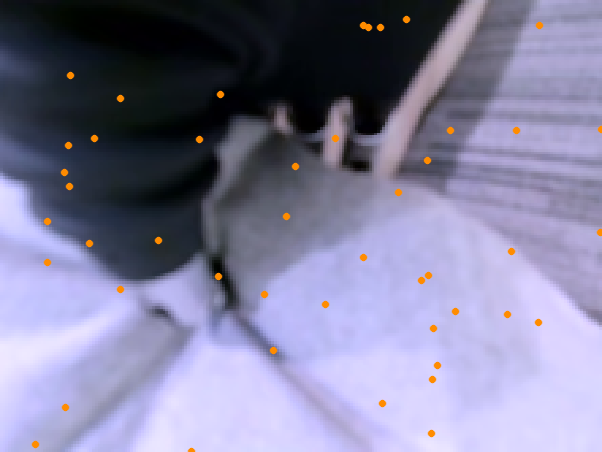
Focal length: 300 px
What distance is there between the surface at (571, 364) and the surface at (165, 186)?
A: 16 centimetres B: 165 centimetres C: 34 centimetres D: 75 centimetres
A
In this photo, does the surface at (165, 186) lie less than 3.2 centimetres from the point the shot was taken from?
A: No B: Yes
A
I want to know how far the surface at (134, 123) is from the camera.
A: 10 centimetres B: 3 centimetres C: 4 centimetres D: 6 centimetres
D
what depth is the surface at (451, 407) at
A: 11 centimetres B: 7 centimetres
A
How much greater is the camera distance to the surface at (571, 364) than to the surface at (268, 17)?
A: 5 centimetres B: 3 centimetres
A
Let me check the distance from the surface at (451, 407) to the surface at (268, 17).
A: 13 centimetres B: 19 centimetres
A
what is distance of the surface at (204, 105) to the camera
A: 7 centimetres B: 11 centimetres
A
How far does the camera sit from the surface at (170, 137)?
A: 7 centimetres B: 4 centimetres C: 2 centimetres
A
